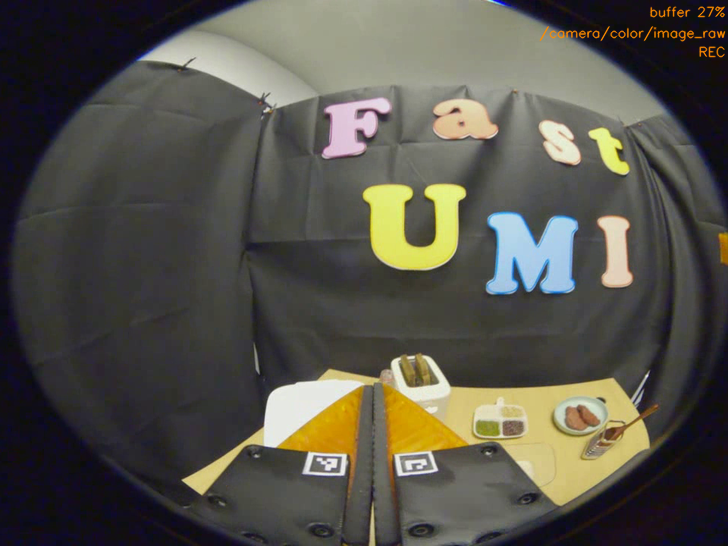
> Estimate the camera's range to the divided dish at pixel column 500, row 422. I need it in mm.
Approximately 498mm.
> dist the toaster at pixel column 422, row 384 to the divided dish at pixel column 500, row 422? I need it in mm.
Approximately 301mm.
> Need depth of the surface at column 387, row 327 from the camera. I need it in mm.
Approximately 888mm.
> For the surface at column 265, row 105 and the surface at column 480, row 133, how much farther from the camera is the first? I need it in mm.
Approximately 298mm.
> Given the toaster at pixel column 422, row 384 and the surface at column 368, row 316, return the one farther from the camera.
The surface at column 368, row 316.
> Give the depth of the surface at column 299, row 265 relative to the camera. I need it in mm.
Approximately 963mm.
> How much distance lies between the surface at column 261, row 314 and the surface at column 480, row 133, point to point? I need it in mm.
Approximately 1247mm.
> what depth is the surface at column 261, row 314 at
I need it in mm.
Approximately 1024mm.
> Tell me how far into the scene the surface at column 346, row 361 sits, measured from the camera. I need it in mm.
Approximately 936mm.
